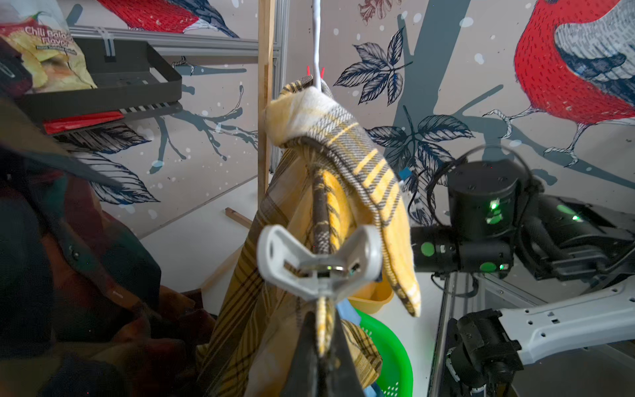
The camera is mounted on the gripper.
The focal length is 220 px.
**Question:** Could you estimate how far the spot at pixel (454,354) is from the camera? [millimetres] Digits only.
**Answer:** 441

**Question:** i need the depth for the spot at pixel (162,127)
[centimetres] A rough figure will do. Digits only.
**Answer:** 57

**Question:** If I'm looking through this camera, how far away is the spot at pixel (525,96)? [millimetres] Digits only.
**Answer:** 475

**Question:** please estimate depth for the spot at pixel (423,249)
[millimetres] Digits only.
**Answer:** 267

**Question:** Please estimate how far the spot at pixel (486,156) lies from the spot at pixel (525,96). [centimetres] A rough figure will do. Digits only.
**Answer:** 14

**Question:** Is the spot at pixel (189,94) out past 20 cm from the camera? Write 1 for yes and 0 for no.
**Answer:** 1

